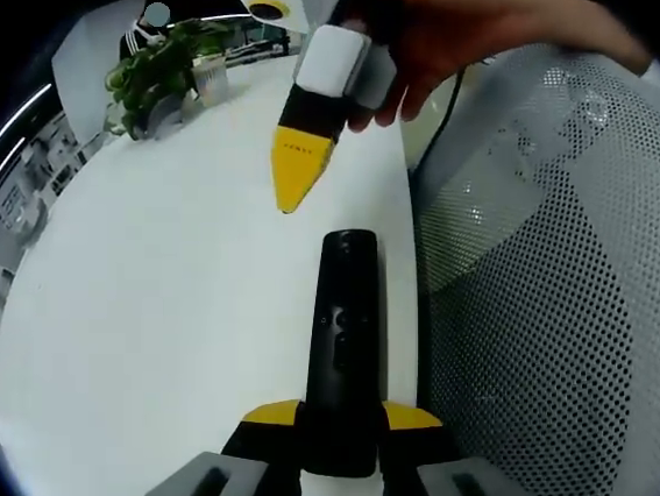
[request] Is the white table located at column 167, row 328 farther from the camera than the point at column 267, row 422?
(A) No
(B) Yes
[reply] B
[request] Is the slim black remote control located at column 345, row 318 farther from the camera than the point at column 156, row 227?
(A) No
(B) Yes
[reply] A
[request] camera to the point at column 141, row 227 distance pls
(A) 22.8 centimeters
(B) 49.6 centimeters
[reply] A
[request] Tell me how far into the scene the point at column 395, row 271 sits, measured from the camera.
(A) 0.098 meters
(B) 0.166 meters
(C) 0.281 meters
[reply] B
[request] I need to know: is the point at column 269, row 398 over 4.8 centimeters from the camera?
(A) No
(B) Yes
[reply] B
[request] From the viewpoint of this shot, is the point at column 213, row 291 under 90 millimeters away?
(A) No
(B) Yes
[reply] A
